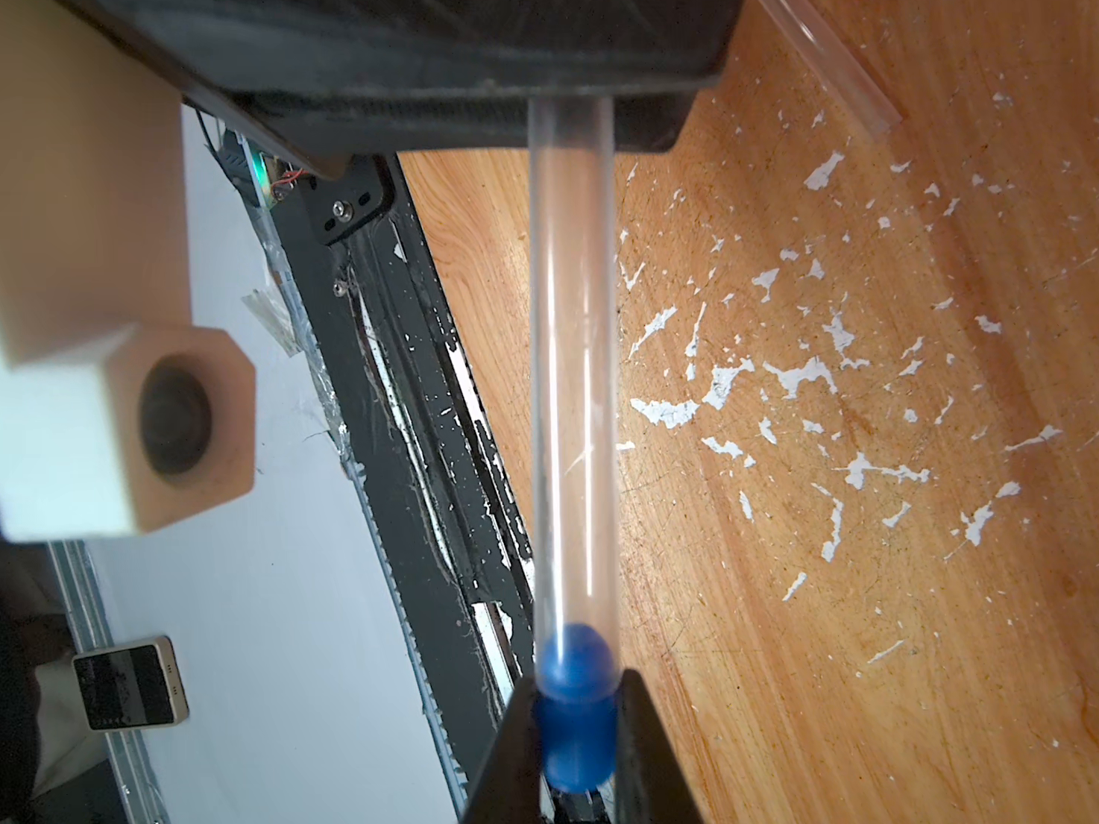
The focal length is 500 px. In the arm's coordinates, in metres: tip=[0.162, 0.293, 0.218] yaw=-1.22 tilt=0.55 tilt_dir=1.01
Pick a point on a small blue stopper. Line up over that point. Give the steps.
Small blue stopper: pixel (577, 740)
Where the gripper would land: (582, 699)
Error right in the picture ≈ 0.004 m
Error up in the picture ≈ 0.003 m
Picture right, in the arm's axes = (cos(yaw), sin(yaw)) = (cos(-1.22), sin(-1.22)) = (0.344, -0.939)
Picture up, in the arm's axes = (-sin(yaw), cos(yaw)) = (0.939, 0.344)
Move = error right × picture right + error up × picture up = 0.004 × (0.344, -0.939) + 0.003 × (0.939, 0.344) = (0.004, -0.003) m
Target = tip + move = (0.162, 0.293) + (0.004, -0.003) = (0.166, 0.290) m
Distance to move = √(0.004² + (-0.003)²) = 0.005 m
Already lined up (within 0.02 m)? 0.005 < 0.02, so yes
